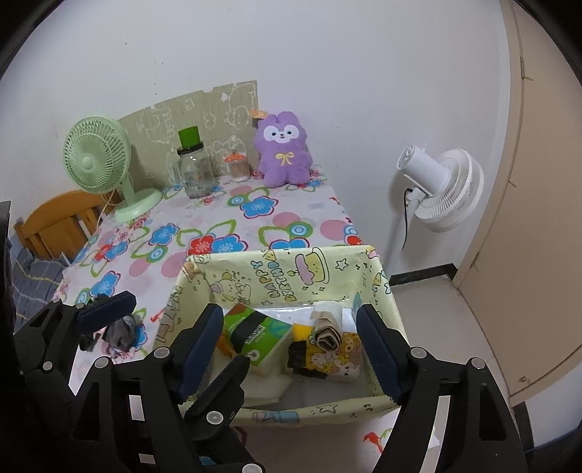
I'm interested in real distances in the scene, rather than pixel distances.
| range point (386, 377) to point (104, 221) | 79 centimetres |
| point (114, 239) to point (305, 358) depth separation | 25 centimetres |
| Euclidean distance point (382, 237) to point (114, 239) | 96 centimetres |
